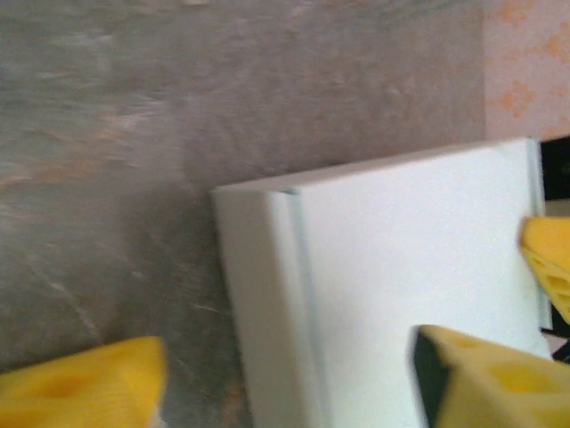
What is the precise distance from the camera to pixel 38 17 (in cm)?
8.0

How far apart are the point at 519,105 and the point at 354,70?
541 millimetres

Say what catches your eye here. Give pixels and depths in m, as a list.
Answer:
- box [401,285]: 0.115 m

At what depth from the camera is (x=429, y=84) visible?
0.310m

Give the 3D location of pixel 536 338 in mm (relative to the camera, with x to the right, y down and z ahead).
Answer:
(135, 65, 183)

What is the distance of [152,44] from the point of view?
10.3cm

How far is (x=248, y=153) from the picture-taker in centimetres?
13.4

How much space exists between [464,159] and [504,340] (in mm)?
90

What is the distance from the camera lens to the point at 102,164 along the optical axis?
9.2 centimetres

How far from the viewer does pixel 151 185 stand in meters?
0.103

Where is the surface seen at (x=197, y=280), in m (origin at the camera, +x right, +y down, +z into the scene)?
(-0.028, 0.022, 0.116)

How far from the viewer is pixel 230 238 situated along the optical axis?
11.4 cm

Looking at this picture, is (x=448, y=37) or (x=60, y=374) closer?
(x=60, y=374)

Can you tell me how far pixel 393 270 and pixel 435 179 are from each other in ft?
0.123

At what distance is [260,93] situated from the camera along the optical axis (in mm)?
139

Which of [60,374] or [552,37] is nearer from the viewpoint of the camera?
[60,374]

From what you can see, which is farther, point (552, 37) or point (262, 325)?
point (552, 37)

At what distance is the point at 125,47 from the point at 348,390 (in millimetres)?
117
